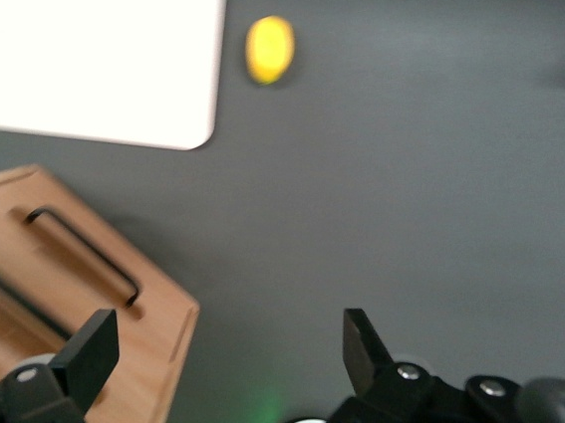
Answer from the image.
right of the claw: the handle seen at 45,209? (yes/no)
no

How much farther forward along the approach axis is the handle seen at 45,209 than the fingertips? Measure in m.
0.324 m

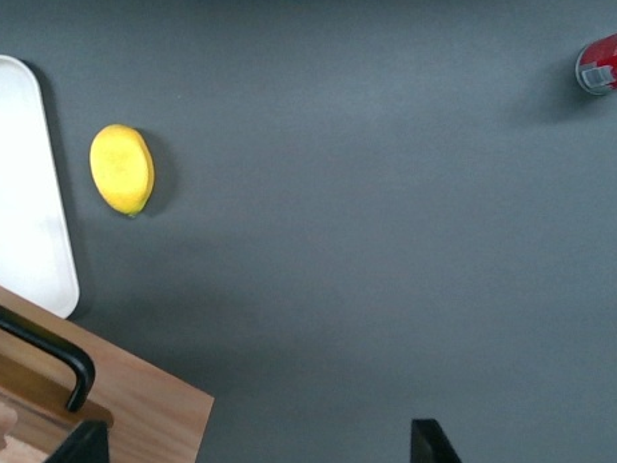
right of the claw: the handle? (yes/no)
no

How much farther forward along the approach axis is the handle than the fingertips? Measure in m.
0.104 m

